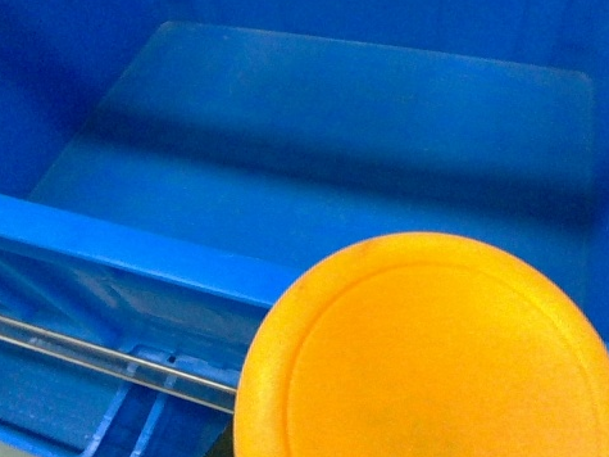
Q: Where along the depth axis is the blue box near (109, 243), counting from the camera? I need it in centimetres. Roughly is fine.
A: Roughly 18 centimetres
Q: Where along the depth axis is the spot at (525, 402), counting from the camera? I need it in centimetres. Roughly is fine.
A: Roughly 7 centimetres
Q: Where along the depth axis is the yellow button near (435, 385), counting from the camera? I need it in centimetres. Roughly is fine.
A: Roughly 7 centimetres
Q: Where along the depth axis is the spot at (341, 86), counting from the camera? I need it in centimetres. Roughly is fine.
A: Roughly 44 centimetres
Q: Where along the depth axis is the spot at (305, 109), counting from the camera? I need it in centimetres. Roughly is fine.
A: Roughly 43 centimetres
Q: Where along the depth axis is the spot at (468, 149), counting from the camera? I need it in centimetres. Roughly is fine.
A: Roughly 39 centimetres
